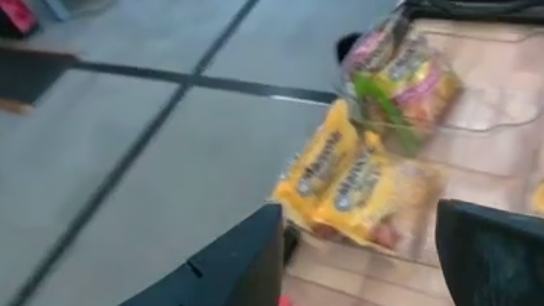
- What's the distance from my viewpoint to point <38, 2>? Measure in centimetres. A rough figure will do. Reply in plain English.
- Point <38, 2> lies at roughly 368 centimetres from the camera.
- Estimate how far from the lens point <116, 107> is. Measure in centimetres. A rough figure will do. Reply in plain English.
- The depth of point <116, 107> is 246 centimetres.
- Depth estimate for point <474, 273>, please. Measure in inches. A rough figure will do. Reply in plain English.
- In camera coordinates, point <474, 273> has a depth of 3 inches.
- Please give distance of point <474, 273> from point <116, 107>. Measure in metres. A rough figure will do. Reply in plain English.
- The Euclidean distance from point <474, 273> to point <116, 107> measures 2.52 metres.
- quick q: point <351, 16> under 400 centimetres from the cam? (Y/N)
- Y
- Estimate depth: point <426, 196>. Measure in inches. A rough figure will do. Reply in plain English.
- In this image, the depth of point <426, 196> is roughly 22 inches.
